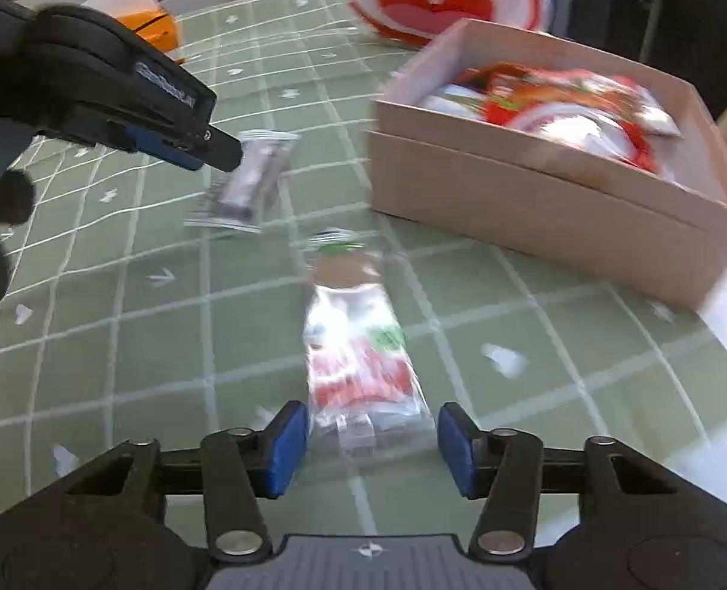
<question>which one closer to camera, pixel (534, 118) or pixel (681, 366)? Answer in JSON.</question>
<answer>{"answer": "pixel (681, 366)"}</answer>
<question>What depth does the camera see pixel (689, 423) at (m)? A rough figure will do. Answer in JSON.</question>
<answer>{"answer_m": 0.15}</answer>
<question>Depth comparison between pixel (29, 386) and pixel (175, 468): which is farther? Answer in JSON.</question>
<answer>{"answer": "pixel (29, 386)"}</answer>
